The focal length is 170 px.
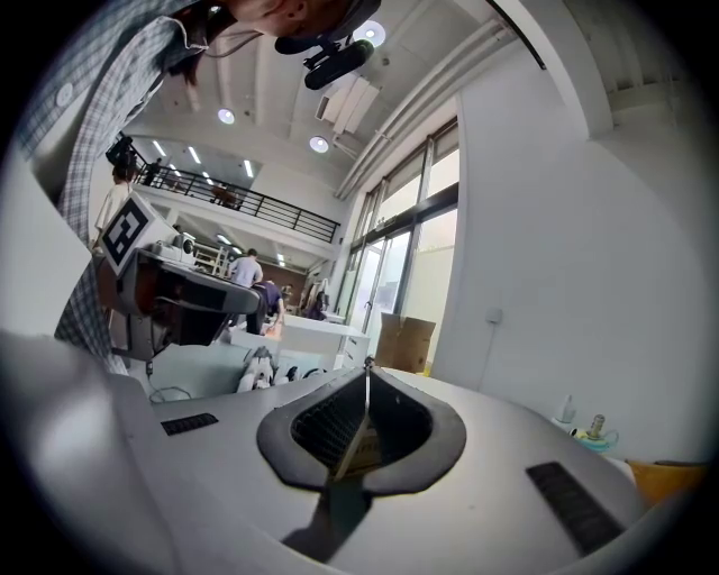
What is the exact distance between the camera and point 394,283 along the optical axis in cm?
235.8

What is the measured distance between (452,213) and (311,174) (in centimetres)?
516.3

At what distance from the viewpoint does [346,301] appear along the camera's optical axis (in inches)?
149.81

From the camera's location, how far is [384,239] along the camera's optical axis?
289.3 cm

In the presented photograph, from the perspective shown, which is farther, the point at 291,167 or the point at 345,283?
the point at 291,167

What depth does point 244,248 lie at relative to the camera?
6.034 meters

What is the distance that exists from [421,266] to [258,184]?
5.763 meters

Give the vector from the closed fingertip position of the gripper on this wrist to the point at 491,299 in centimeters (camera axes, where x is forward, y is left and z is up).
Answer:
(77.9, -77.0, -2.0)

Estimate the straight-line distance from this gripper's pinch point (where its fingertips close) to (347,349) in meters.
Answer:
2.419

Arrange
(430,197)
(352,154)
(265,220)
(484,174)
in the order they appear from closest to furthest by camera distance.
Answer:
1. (484,174)
2. (430,197)
3. (352,154)
4. (265,220)

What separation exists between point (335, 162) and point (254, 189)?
2.810 meters

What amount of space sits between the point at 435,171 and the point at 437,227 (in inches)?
45.56

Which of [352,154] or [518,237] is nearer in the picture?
[518,237]

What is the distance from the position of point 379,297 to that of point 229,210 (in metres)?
5.378

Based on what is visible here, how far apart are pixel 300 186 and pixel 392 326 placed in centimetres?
571.0

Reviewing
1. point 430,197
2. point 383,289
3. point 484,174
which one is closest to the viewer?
point 484,174

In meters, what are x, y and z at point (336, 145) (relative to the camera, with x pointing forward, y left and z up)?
(3.930, 0.795, 3.988)

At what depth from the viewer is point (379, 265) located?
2.796m

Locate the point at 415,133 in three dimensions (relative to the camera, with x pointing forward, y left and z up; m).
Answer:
(2.539, -0.969, 2.975)

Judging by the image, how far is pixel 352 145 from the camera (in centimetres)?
397.5

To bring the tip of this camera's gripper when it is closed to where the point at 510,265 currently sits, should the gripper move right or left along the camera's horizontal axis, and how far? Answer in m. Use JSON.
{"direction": "right", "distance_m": 0.864}

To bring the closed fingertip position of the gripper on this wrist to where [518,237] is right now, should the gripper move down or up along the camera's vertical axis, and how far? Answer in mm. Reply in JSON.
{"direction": "up", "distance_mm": 350}

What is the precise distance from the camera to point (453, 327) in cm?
107.9

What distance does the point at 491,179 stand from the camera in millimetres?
1005

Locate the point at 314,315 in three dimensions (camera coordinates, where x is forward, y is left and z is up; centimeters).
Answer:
(377.8, 116.3, -64.1)

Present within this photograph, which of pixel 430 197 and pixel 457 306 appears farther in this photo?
pixel 430 197

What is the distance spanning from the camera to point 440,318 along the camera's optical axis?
1563 mm
